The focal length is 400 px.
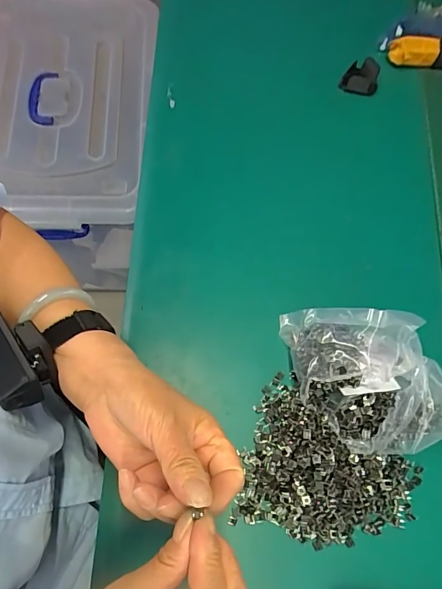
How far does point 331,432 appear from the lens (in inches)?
12.78

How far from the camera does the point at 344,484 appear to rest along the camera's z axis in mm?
297

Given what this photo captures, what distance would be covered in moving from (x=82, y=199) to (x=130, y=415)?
0.716m

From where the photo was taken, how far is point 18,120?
96.9 cm

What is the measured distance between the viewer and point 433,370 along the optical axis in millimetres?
330

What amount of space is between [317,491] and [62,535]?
0.865 feet

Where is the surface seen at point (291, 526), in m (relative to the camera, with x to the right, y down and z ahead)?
(0.055, 0.188, 0.289)

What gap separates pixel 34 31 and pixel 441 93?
0.934 metres

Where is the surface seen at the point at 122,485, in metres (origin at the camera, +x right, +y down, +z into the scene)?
(-0.062, 0.120, 0.220)

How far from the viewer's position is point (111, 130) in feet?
3.127

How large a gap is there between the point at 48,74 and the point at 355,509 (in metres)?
1.099

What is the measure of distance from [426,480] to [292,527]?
4.88 inches

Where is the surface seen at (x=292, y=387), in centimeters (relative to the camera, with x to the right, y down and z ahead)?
(6.0, 8.8, 34.8)

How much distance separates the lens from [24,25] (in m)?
1.060

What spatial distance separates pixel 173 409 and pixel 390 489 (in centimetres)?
20.4

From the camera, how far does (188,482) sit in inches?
7.98

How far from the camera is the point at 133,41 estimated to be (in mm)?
1090

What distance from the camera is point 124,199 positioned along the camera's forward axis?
0.862 metres
